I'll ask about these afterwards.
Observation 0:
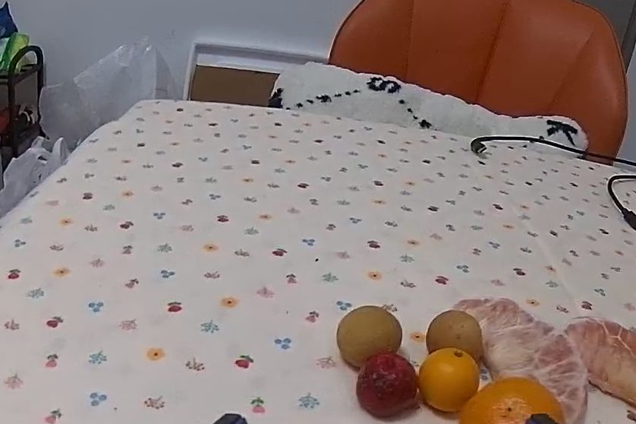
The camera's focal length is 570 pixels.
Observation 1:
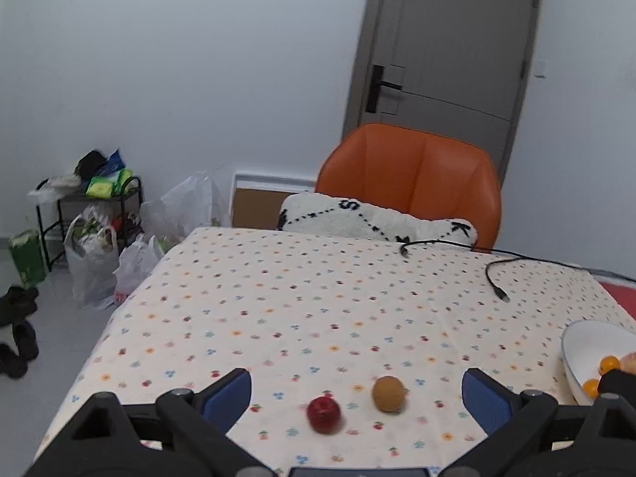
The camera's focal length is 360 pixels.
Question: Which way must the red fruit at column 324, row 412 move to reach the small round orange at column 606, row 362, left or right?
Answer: right

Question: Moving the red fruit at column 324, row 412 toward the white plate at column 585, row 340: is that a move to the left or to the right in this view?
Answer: right

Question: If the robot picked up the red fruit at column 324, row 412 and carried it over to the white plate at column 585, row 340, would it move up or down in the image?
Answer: up

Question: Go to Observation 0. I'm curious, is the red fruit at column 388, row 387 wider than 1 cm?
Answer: Yes

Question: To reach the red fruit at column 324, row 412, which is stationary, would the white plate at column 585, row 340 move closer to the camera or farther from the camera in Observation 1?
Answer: closer

